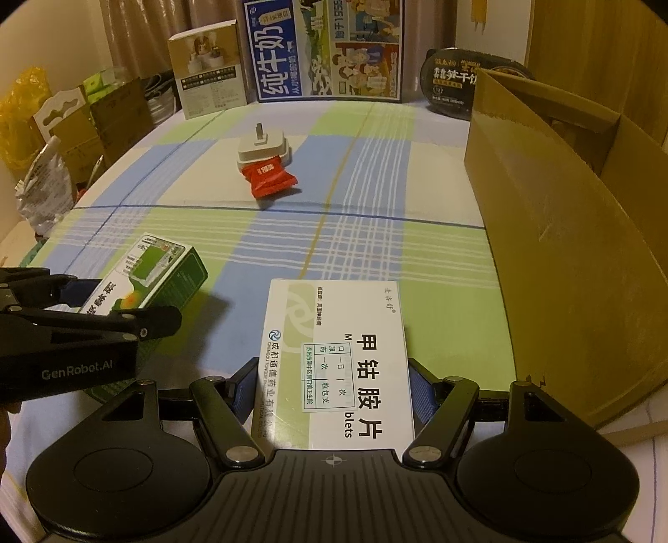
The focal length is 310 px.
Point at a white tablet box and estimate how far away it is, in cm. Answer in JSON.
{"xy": [334, 364], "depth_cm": 12.7}
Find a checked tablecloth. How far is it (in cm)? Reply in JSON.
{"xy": [355, 209], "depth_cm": 29.2}
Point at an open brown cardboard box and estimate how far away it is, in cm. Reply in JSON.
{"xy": [564, 251], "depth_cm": 12.4}
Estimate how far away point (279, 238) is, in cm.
27.1
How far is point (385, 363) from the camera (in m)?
0.127
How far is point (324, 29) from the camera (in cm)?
39.3
